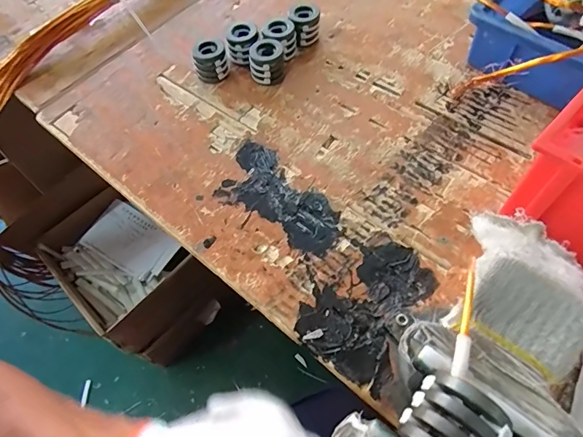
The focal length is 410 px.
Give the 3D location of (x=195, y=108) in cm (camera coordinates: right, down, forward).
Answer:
(-13.5, -15.6, 57.2)

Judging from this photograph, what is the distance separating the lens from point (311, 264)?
442 mm

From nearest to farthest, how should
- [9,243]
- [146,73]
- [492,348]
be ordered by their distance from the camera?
[492,348]
[146,73]
[9,243]

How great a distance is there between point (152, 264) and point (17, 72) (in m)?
0.512

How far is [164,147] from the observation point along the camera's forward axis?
53.2cm

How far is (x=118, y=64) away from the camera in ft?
2.077

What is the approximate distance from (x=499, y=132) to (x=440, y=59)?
150 mm

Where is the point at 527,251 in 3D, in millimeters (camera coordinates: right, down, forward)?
(186, 26, 336)

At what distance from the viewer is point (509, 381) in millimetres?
261

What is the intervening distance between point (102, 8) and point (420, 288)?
0.659 m

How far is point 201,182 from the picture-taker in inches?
19.97

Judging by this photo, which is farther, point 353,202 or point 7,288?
point 7,288

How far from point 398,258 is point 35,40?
62.4cm

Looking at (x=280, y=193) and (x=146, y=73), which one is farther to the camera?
(x=146, y=73)

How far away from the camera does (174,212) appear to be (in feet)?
1.594

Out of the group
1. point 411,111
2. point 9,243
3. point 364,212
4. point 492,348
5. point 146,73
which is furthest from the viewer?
point 9,243

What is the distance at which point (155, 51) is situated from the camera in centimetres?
64.3

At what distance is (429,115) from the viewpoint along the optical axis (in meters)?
0.552

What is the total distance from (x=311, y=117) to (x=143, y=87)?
10.29 inches

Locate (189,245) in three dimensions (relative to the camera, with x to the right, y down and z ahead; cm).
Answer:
(-11.7, 3.1, 46.6)

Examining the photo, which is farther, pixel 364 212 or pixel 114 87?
pixel 114 87

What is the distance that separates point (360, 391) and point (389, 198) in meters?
0.214

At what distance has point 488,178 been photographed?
0.495m
